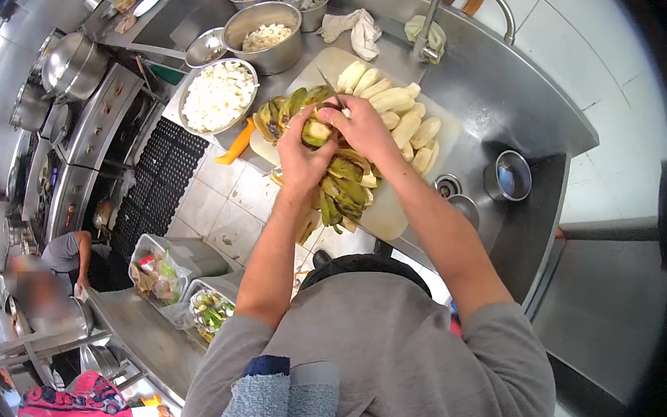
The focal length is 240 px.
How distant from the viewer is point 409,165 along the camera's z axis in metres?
0.327

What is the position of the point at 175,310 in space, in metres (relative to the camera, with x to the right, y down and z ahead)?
(-0.675, 0.447, 0.817)

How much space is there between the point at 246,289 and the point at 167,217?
1380 mm

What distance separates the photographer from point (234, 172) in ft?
4.480

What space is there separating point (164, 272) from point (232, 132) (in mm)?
772

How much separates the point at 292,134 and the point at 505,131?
2.443 feet

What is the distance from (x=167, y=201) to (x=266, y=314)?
4.743ft

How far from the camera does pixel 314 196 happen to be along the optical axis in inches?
18.51

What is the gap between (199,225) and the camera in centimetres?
133.5

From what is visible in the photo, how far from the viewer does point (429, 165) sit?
0.462 m

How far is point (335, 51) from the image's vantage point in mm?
505

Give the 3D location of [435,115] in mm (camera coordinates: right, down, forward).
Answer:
(243, -218, 506)

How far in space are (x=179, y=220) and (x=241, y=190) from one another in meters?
0.487

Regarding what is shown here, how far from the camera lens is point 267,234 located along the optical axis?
1.210ft

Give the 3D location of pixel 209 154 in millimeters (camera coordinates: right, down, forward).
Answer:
(-766, -348, 1351)

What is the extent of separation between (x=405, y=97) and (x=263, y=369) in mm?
480

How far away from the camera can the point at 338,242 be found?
4.264 ft

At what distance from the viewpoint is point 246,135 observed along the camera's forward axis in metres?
0.508
